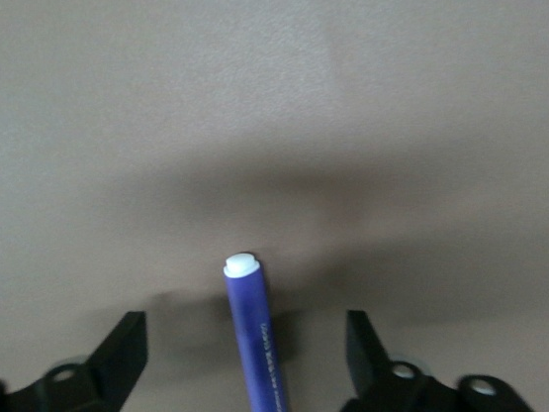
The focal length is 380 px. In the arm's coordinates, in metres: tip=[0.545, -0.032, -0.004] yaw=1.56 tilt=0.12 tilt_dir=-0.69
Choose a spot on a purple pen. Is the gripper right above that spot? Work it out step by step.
Purple pen: at (251, 328)
Going straight down, the gripper lands at: (246, 323)
Gap right in the picture: about 0.003 m
Gap up in the picture: about 0.001 m
Picture right, in the arm's axes = (cos(yaw), sin(yaw)) = (cos(1.56), sin(1.56)) = (0.011, 1.000)
Picture up, in the arm's axes = (-sin(yaw), cos(yaw)) = (-1.000, 0.011)
Move = gap right * picture right + gap up * picture up = 0.003 * (0.011, 1.000) + 0.001 * (-1.000, 0.011) = (-0.001, 0.003) m
Target = tip + move = (0.545, -0.032) + (-0.001, 0.003) = (0.544, -0.029) m
Length of the move = sqrt((-0.001)^2 + 0.003^2) = 0.003 m
Lined up (within 0.02 m)? 0.003 < 0.02, so yes
